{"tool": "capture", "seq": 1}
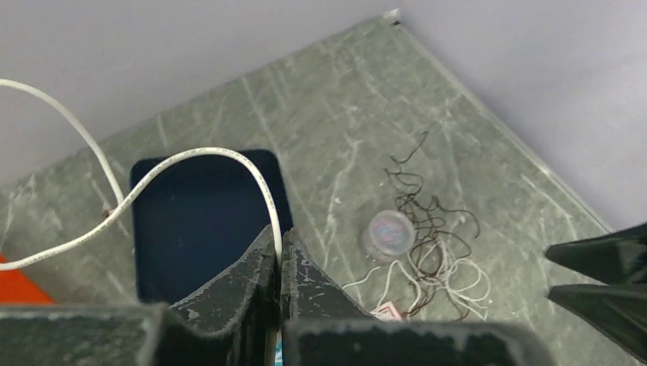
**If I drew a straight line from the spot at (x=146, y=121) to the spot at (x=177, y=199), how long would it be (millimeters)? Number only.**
131

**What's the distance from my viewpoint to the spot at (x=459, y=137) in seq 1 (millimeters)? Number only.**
739

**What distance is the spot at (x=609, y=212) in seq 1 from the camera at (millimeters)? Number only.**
755

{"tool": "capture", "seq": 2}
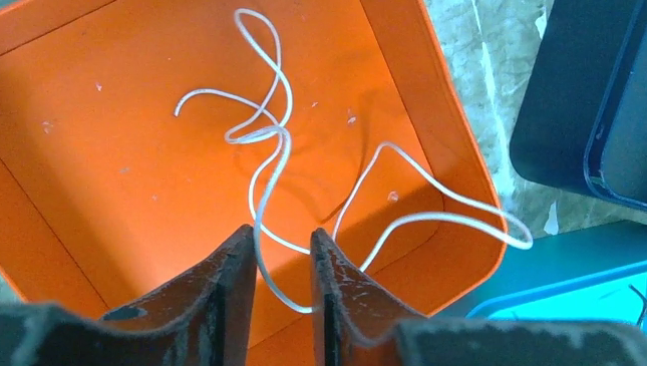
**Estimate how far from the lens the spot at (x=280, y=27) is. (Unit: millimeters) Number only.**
209

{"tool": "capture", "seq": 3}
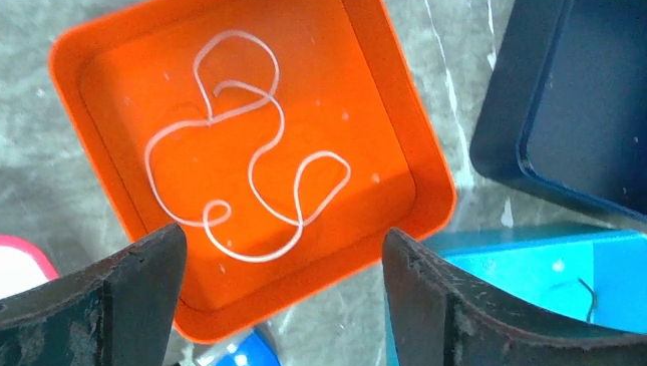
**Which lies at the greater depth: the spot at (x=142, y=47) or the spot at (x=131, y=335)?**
spot at (x=142, y=47)

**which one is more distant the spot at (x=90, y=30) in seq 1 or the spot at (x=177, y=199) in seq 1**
spot at (x=177, y=199) in seq 1

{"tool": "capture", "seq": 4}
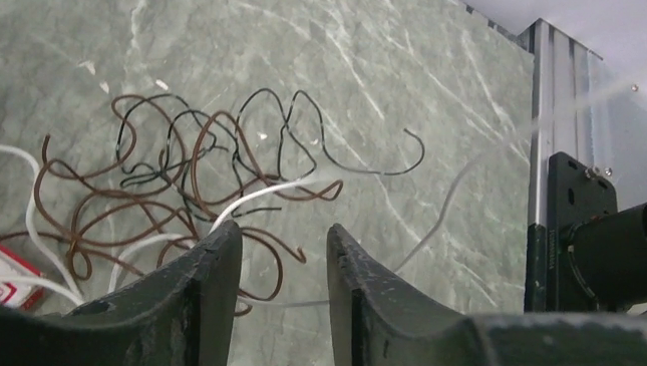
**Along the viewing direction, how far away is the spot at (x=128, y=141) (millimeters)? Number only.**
230

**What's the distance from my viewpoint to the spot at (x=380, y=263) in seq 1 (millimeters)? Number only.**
592

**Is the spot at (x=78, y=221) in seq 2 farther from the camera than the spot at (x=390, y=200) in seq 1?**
No

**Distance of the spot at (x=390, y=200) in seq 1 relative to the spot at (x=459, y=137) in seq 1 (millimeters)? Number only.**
191

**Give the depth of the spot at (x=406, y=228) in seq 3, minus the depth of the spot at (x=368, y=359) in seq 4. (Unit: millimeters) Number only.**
219

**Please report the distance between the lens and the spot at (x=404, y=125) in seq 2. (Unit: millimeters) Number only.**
238

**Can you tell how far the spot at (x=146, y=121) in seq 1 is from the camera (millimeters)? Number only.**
603

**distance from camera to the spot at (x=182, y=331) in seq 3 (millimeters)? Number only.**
229

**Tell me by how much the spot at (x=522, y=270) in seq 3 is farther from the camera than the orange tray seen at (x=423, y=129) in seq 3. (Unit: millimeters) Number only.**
82

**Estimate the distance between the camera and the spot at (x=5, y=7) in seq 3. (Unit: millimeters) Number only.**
250

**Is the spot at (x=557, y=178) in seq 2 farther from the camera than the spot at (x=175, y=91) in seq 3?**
No

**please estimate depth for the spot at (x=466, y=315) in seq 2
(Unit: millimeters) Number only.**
212

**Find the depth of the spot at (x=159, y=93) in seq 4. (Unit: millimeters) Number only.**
250

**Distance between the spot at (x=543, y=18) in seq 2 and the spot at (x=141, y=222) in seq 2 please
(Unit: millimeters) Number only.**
247

